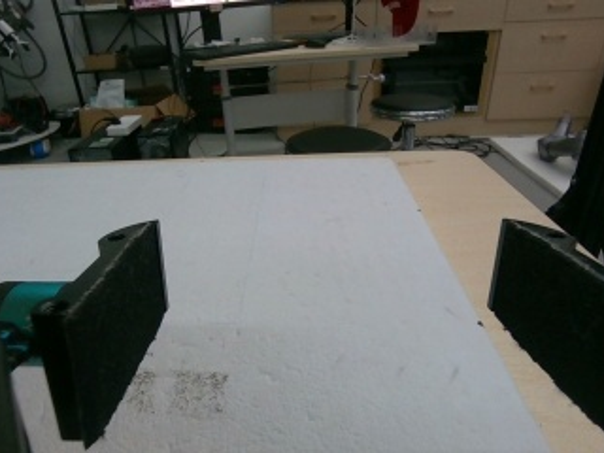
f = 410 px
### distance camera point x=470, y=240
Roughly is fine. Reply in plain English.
Roughly 0.31 meters from the viewpoint.

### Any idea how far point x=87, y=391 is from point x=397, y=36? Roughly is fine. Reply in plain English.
approx 1.63 meters

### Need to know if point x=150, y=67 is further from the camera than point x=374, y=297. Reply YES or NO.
YES

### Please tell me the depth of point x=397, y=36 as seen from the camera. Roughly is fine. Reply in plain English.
1.48 meters from the camera.

